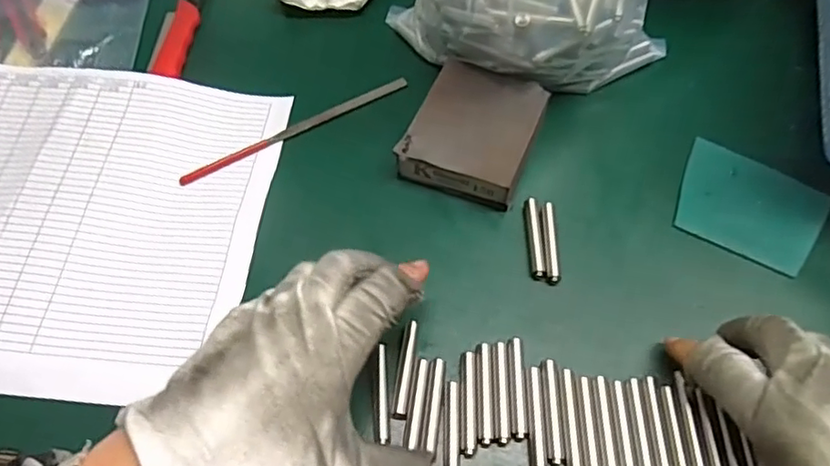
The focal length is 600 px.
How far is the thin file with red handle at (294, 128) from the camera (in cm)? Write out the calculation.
Edge pixels: (178, 183), (406, 79)
Real size ≈ 16.0 cm
Size in pixels = √((406 − 178)² + (183 − 79)²) = 251 px
Distance from the camera = focal length × real size / size in pixels = 600 × 16.0 / 251 = 38.2 cm
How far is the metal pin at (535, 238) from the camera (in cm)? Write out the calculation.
Edge pixels: (530, 197), (539, 280)
Real size ≈ 4.7 cm
Size in pixels = √((539 − 530)² + (280 − 197)²) = 83 px
Distance from the camera = focal length × real size / size in pixels = 600 × 4.7 / 83 = 34.0 cm
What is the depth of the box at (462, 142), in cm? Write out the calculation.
Edge pixels: (489, 71), (448, 192)
Real size ≈ 7.7 cm
Size in pixels = √((489 − 448)² + (192 − 71)²) = 128 px
Distance from the camera = focal length × real size / size in pixels = 600 × 7.7 / 128 = 36.1 cm
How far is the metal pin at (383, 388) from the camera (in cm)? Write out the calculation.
Edge pixels: (378, 344), (384, 444)
Real size ≈ 4.9 cm
Size in pixels = √((384 − 378)² + (444 − 344)²) = 100 px
Distance from the camera = focal length × real size / size in pixels = 600 × 4.9 / 100 = 29.4 cm
